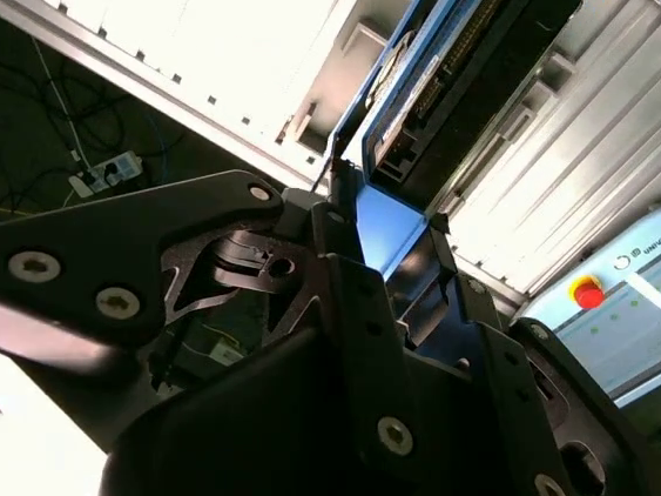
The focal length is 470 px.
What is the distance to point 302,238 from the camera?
0.110 meters

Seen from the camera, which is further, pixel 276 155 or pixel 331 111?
pixel 276 155

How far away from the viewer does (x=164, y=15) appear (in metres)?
0.441

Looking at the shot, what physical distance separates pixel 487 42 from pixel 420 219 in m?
0.050

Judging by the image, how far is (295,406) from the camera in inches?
2.76

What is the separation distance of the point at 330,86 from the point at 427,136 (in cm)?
35.5

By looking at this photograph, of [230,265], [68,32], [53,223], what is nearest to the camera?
[53,223]

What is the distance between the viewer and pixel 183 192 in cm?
9.6

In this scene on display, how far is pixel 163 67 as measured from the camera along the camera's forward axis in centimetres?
46.5

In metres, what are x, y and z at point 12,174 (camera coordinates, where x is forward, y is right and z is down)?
(1.426, -0.968, -0.223)

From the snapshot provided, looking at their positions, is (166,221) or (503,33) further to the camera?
(503,33)

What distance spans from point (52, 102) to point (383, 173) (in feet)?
4.868

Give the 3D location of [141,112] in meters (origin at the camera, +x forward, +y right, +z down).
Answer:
(1.317, -0.534, -0.383)

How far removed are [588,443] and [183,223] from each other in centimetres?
9.5

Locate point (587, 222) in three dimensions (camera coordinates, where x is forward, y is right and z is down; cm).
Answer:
(52.0, 29.5, -2.9)

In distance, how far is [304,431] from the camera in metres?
0.067

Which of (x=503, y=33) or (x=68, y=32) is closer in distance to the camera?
(x=503, y=33)

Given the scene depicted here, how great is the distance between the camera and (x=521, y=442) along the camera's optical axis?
0.075 metres

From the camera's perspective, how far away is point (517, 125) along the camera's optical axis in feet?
1.455

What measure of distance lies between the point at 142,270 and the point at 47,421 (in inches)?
0.96

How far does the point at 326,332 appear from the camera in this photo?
8.3cm

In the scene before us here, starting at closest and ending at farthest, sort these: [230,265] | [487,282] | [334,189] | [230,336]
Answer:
[230,265] → [334,189] → [487,282] → [230,336]
